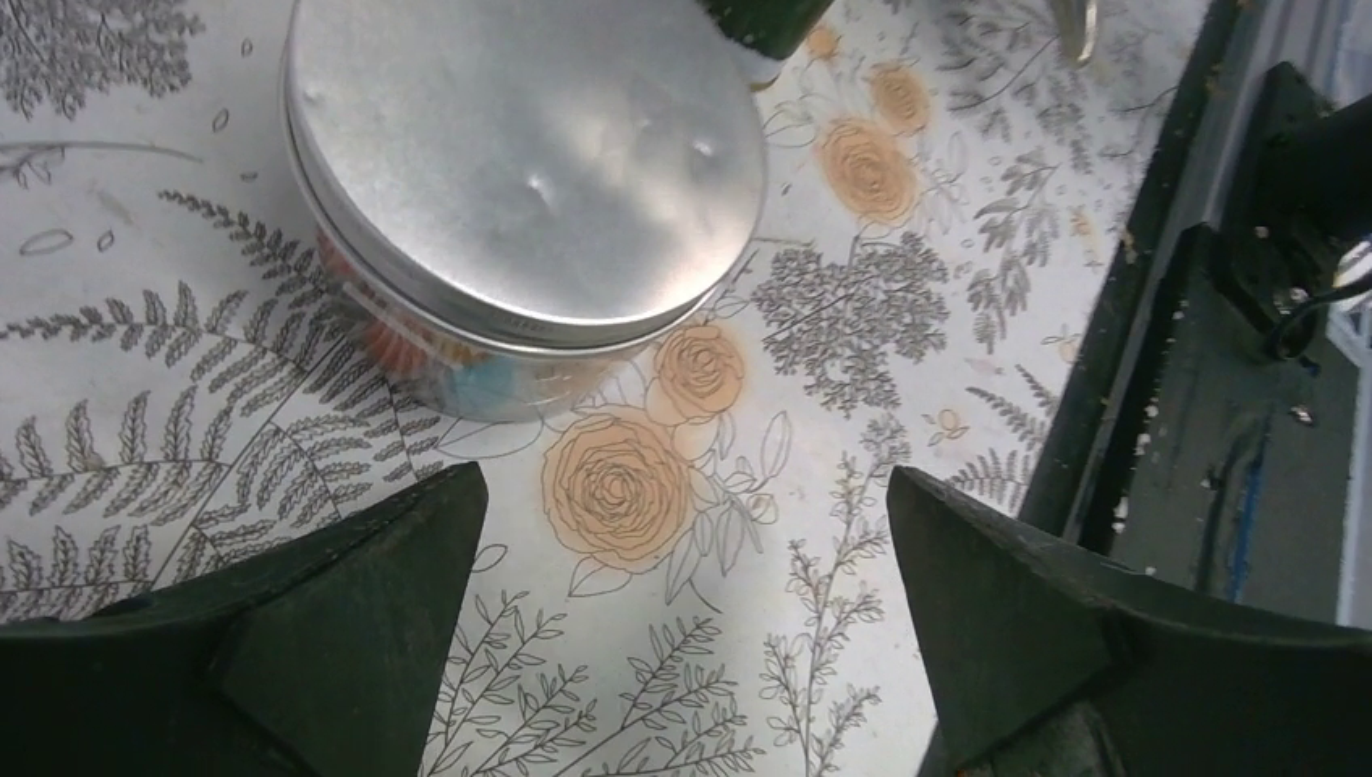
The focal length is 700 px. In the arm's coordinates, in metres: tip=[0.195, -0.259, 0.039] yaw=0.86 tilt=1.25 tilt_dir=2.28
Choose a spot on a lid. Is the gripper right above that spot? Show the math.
Lid: at (526, 133)
Spot straight below the gripper: (632, 506)
Offset right in the picture ≈ -0.045 m
Offset up in the picture ≈ 0.046 m
Picture right, in the arm's axes = (cos(yaw), sin(yaw)) = (cos(0.86), sin(0.86)) = (0.652, 0.758)
Picture up, in the arm's axes = (-sin(yaw), cos(yaw)) = (-0.758, 0.652)
Move = offset right * picture right + offset up * picture up = -0.045 * (0.652, 0.758) + 0.046 * (-0.758, 0.652) = (-0.064, -0.004) m
Goal = tip + move = (0.195, -0.259) + (-0.064, -0.004) = (0.131, -0.263) m
Distance to move = sqrt((-0.064)^2 + (-0.004)^2) = 0.064 m
Lined up (within 0.02 m)? 0.064 >= 0.02, so no
